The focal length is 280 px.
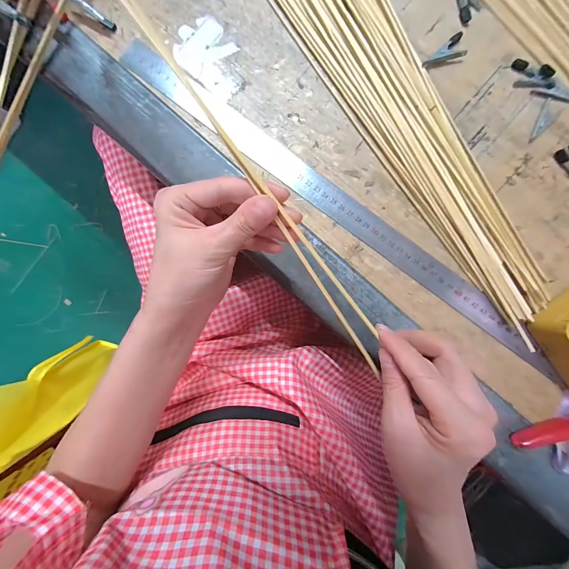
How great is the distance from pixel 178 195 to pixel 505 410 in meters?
0.35

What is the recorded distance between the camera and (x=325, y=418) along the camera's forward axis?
0.30 m

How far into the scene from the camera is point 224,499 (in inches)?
8.67

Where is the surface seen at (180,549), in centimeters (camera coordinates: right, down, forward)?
(-6.8, 17.1, 18.3)

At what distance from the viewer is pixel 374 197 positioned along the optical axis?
27.7cm

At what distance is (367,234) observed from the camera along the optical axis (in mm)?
277

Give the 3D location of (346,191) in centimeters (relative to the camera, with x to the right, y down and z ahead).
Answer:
(6.1, -9.2, 27.7)

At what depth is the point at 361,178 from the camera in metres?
0.28

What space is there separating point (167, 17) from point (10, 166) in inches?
41.92

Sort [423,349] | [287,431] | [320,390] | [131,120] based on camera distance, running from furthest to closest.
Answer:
[320,390], [287,431], [131,120], [423,349]

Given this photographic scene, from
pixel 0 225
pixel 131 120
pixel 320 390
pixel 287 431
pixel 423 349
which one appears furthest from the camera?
pixel 0 225

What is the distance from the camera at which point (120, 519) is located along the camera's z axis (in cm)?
19.9

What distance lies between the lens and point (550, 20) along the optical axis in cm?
27.4

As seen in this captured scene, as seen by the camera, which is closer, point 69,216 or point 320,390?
point 320,390

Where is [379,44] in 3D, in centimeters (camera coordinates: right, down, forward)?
(9.0, -22.8, 26.5)

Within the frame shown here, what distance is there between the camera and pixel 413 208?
0.28 metres

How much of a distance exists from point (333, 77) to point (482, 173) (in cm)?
17.2

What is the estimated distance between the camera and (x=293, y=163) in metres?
0.27

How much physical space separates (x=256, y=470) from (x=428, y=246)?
275 mm

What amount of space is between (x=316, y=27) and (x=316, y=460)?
44.2 centimetres

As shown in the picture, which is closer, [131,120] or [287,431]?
[131,120]

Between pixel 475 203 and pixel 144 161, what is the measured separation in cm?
32.1

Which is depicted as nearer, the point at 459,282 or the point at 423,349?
the point at 423,349
